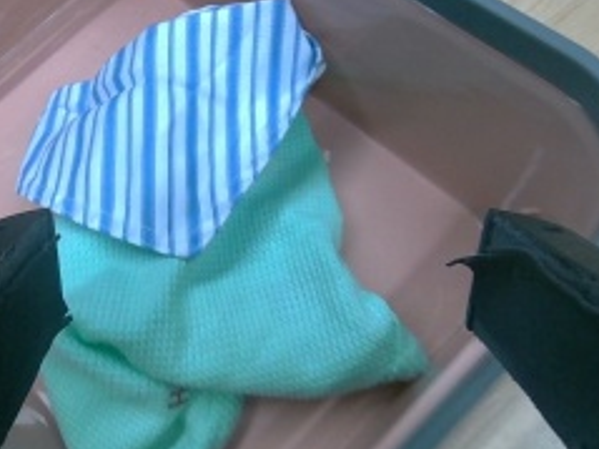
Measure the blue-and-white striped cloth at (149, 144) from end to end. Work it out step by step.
Real span ~ 9.9 cm
Endpoints: (98, 230), (236, 2)
Span in the image = sqrt((236 - 98)**2 + (230 - 2)**2) = 267 px
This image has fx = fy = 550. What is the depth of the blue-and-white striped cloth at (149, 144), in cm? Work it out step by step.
Distance from the camera = focal length * real span / span in the image = 550 * 9.9 / 267 = 20.4 cm
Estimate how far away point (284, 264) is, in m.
0.189
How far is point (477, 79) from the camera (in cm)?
17.3
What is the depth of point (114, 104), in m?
0.202
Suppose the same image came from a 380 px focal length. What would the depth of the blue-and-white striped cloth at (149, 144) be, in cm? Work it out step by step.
Distance from the camera = focal length * real span / span in the image = 380 * 9.9 / 267 = 14.1 cm
